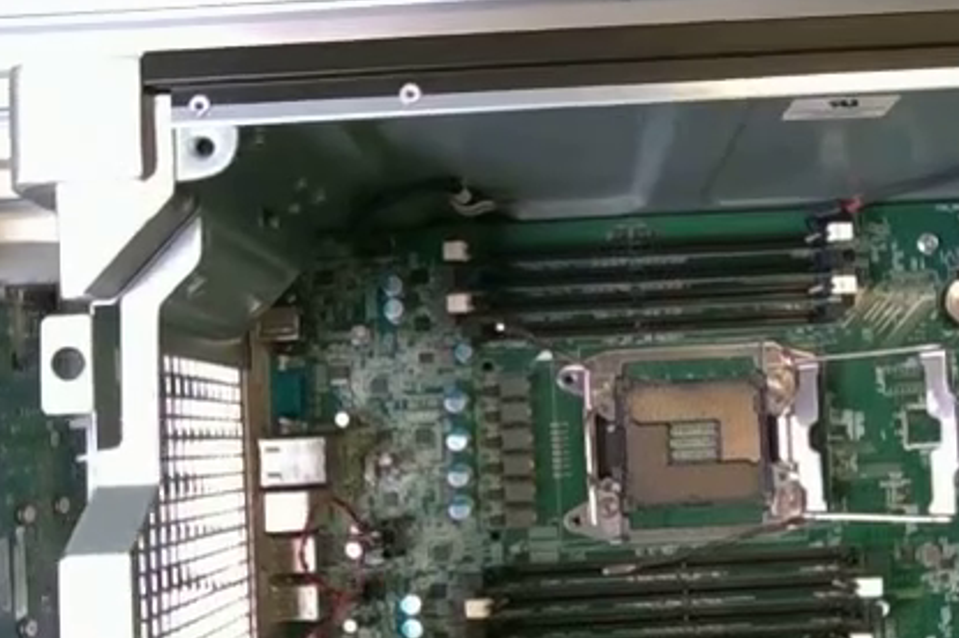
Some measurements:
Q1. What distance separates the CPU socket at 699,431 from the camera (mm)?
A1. 356 mm.

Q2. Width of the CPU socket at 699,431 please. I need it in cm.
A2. 8.6 cm.

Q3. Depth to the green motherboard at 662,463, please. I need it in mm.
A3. 355 mm.

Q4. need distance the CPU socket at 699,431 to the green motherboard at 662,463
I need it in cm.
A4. 1.9 cm.

